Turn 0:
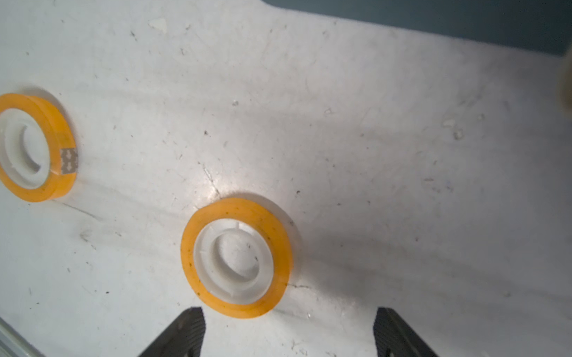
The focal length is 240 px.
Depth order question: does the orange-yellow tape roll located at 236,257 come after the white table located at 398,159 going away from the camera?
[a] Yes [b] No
[a]

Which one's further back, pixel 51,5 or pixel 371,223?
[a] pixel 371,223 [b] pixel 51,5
[b]

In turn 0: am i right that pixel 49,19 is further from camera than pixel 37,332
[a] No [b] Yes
[a]

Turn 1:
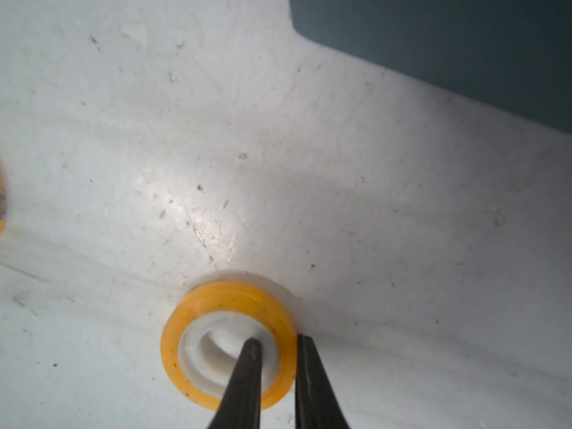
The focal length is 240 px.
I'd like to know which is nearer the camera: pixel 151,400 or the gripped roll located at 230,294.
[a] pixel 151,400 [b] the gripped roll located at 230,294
[b]

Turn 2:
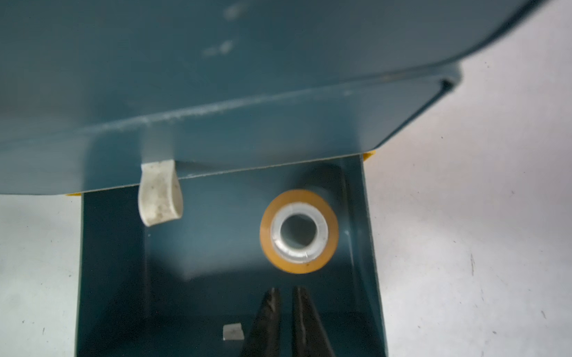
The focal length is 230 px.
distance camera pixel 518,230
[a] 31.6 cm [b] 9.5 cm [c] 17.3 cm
[c]

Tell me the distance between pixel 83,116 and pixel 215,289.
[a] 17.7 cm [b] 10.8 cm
[a]

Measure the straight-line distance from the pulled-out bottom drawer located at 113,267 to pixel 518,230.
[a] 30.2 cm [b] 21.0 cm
[a]

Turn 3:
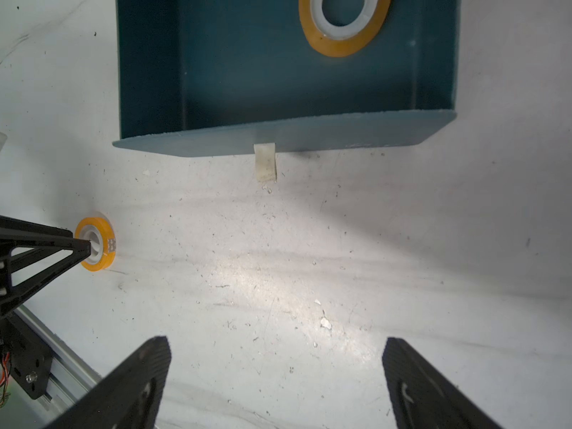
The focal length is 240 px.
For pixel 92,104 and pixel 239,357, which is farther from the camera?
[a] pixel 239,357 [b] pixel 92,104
[b]

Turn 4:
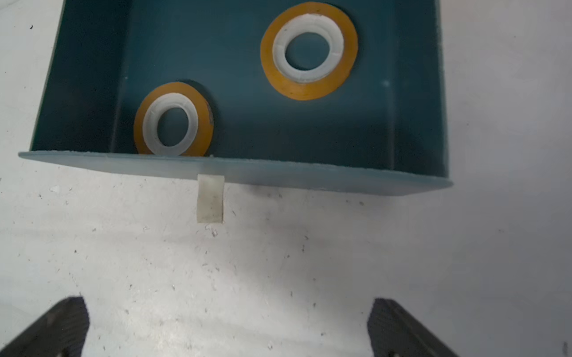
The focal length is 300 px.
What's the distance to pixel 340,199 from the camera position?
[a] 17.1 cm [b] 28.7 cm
[a]

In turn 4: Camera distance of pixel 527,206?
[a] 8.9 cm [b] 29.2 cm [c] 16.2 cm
[c]

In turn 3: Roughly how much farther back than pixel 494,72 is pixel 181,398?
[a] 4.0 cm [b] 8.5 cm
[b]

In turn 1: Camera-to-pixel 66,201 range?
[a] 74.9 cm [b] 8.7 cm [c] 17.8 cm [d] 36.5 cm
[b]

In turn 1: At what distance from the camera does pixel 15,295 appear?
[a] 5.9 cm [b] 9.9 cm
[b]

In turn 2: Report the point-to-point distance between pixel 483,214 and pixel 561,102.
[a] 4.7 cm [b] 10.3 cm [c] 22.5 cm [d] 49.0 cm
[b]

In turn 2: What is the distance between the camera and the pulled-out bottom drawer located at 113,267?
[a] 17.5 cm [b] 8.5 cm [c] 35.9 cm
[a]

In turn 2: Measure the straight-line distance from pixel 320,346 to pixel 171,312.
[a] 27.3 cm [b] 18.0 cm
[b]

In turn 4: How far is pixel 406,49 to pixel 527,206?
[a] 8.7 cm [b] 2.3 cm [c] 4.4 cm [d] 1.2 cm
[a]

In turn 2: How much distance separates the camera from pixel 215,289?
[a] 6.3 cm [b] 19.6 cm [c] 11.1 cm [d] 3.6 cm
[b]

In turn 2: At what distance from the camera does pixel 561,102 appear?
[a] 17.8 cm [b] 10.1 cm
[a]

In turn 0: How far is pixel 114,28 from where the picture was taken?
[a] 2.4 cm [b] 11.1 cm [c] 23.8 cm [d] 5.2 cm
[b]

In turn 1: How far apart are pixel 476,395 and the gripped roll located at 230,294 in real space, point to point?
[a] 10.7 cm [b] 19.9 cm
[a]

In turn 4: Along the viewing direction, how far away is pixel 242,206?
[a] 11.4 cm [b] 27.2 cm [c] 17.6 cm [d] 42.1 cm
[c]

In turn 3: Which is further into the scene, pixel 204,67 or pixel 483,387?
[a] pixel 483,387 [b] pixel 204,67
[b]

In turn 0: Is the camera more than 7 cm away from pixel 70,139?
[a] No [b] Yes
[b]

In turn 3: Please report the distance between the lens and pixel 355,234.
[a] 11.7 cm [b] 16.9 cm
[b]

